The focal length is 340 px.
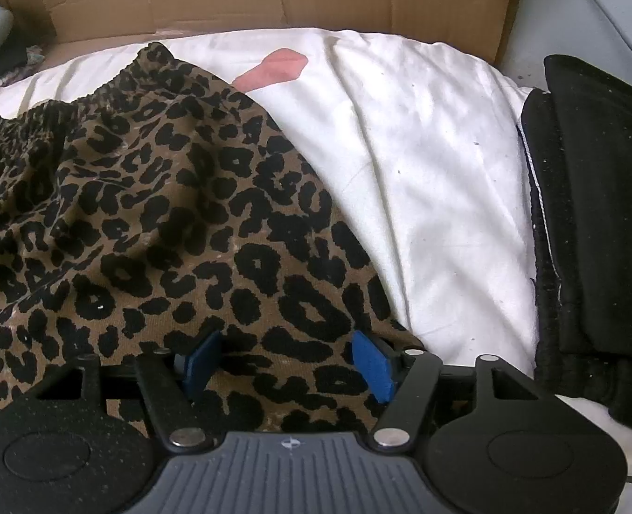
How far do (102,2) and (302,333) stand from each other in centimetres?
56.0

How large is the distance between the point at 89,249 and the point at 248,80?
182 millimetres

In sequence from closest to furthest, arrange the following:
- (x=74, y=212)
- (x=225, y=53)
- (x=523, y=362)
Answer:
(x=523, y=362) → (x=74, y=212) → (x=225, y=53)

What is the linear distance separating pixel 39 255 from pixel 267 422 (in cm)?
17.4

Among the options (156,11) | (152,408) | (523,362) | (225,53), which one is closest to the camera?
(152,408)

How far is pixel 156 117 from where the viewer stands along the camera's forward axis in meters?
0.220

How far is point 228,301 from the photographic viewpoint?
0.160 metres

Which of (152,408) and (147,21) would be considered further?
(147,21)

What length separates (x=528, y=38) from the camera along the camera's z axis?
0.775 feet

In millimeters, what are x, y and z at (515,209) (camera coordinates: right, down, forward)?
(120, -28, 182)

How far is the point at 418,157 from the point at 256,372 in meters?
0.156

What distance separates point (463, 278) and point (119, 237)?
187 millimetres

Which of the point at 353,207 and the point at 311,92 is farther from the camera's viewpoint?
the point at 311,92

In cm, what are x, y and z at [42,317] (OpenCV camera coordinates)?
(-14.6, 3.3, 14.2)

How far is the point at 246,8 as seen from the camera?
312 millimetres

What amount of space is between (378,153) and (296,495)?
0.199 m

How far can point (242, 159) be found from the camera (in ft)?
0.661

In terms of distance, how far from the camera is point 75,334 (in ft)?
0.476

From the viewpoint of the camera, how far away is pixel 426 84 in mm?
229

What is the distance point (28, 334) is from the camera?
0.138 meters

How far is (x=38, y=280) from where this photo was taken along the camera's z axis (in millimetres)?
171

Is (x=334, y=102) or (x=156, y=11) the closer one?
(x=334, y=102)

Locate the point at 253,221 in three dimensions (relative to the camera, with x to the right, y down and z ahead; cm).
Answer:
(-3.3, -1.9, 18.1)
